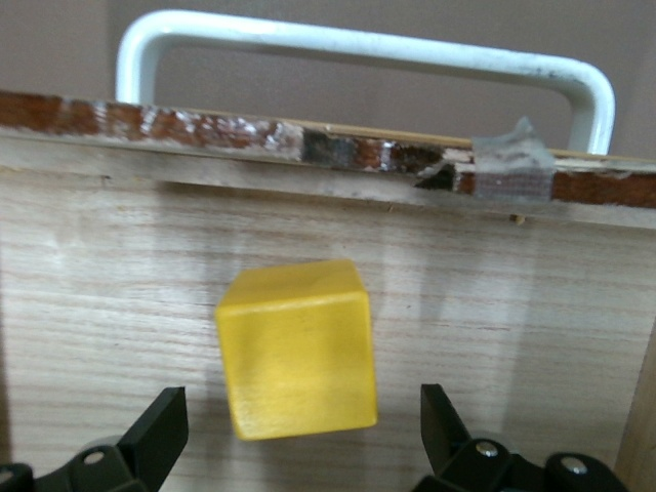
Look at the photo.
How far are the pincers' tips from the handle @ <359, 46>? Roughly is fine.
13 cm

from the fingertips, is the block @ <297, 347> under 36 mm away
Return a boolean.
False

